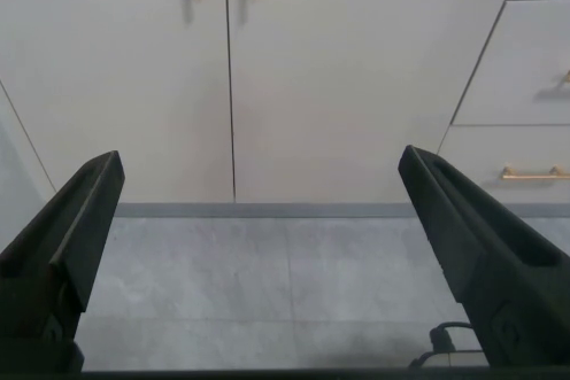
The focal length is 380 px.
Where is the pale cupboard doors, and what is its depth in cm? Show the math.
Location: (329, 70)
Edge pixels: (233, 84), (465, 84)
Apparent size = 465 - 233 = 232 px
Real size: about 40.8 cm
Depth = focal length * real size / apparent size = 380 * 40.8 / 232 = 66.8 cm
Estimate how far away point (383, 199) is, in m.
0.863
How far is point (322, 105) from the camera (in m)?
0.684
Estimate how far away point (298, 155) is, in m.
0.773
